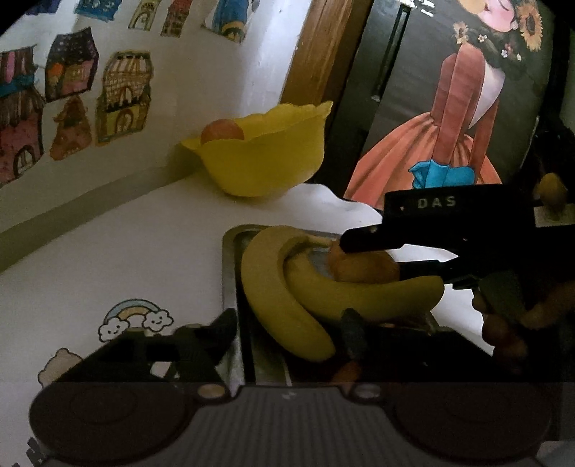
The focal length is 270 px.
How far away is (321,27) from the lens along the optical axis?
0.375m

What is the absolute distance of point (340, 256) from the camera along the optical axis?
0.212 meters

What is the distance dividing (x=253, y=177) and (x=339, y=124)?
1.522 ft

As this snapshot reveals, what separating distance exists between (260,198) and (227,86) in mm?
215

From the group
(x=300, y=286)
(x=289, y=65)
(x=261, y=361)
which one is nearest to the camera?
(x=261, y=361)

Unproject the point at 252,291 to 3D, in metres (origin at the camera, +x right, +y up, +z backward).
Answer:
(-0.027, -0.031, -0.194)

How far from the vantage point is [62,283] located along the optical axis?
160mm

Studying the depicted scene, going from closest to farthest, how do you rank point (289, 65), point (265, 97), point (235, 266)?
point (235, 266) → point (289, 65) → point (265, 97)

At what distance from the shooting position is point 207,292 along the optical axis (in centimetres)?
21.3

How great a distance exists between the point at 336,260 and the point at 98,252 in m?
0.217

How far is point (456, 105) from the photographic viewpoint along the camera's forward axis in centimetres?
58.8

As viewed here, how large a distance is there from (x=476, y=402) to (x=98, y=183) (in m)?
0.331

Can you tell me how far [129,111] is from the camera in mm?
226

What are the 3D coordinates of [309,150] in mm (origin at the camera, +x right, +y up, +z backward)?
(26, 124, -320)

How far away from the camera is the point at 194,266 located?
23.5cm

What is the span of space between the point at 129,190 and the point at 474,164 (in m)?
0.918

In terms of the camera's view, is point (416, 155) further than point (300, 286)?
Yes

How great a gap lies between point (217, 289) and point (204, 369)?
0.154 m

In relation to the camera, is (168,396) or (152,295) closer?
(168,396)

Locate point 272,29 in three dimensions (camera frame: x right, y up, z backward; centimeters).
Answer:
(-3.2, 43.4, -39.5)

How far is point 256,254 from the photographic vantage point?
22.3 cm

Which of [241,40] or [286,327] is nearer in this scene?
[286,327]

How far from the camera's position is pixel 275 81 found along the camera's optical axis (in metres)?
0.456
